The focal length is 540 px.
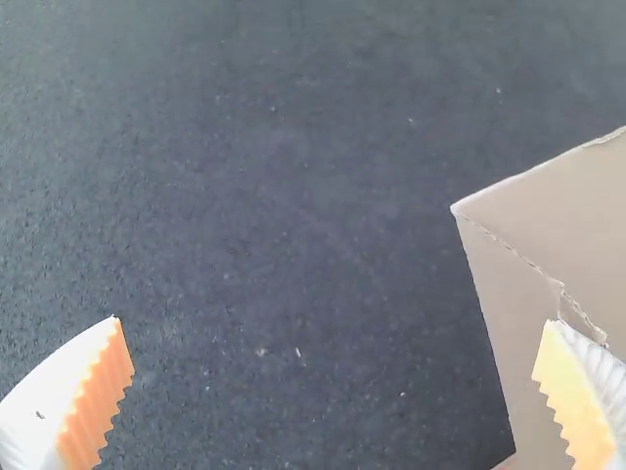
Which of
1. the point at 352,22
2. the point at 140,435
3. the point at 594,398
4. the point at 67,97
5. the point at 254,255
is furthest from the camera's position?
the point at 352,22

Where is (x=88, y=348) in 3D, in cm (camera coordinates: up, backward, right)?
(-2.4, -11.0, -5.7)

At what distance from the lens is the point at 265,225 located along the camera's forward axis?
0.315 meters

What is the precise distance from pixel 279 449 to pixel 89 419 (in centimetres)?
18.2

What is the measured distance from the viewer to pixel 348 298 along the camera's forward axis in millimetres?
303

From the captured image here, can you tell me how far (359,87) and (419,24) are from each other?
0.092m

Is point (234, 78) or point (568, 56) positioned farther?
point (568, 56)

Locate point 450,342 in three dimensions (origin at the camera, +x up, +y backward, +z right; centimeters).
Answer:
(-5.5, -30.0, 6.5)

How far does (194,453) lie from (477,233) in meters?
0.190

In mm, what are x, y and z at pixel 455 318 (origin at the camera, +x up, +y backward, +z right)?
(-43, -306, 68)

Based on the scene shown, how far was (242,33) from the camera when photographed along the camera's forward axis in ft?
1.229

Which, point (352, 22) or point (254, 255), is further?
point (352, 22)

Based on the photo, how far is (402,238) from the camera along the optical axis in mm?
322

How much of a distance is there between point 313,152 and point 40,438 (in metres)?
0.278

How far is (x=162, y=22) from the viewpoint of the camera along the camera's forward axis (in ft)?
1.225

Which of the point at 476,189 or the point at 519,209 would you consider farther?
the point at 476,189

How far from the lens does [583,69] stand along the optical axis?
1.351 ft

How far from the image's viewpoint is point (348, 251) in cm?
31.4

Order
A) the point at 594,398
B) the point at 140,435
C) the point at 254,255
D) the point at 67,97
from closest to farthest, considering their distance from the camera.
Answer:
the point at 594,398, the point at 140,435, the point at 254,255, the point at 67,97

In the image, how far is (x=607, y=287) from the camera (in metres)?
0.182

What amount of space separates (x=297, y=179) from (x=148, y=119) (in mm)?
112

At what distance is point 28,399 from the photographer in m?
0.090

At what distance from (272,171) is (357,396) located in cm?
14.4
